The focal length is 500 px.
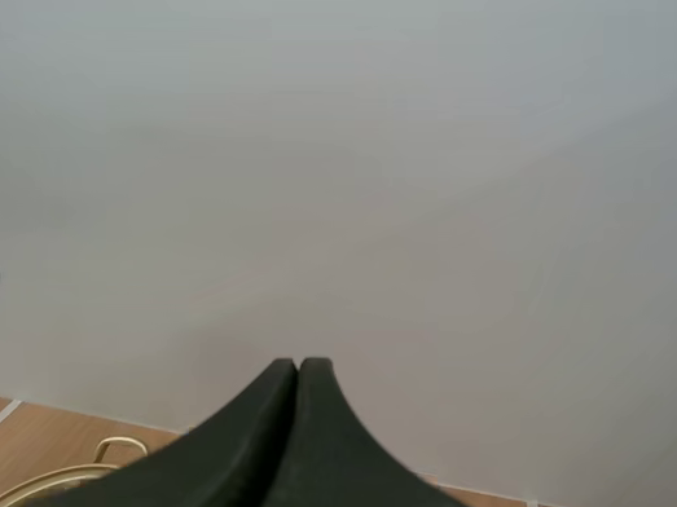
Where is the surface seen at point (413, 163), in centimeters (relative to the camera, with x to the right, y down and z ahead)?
(5.9, -7.1, 39.2)

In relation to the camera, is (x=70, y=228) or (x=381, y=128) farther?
(x=70, y=228)

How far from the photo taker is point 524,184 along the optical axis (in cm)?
38.2

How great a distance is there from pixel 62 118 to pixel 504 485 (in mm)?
565

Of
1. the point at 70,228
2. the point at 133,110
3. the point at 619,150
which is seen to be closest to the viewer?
the point at 619,150

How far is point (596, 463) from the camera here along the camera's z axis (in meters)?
0.499

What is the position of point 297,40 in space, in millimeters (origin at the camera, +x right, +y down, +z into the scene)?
(-30, -156, 365)

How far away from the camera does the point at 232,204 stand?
44.1cm

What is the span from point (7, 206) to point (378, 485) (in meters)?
0.544

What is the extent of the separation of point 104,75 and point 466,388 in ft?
1.396

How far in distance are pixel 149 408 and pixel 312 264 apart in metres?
0.291

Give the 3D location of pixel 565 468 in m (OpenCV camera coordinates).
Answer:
(0.234, 0.223, 0.510)

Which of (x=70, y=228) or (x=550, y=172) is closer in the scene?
(x=550, y=172)

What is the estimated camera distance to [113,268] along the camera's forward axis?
1.644ft

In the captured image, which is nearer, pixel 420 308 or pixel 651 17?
pixel 651 17

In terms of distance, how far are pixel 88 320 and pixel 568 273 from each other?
1.570ft

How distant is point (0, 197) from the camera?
1.603 feet

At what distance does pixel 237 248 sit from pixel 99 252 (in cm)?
14.6

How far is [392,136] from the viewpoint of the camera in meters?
0.385

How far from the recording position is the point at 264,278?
0.471m

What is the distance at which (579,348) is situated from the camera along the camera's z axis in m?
0.440

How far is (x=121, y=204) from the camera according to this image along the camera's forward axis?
46.4 cm

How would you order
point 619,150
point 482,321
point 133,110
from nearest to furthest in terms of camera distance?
point 619,150, point 133,110, point 482,321
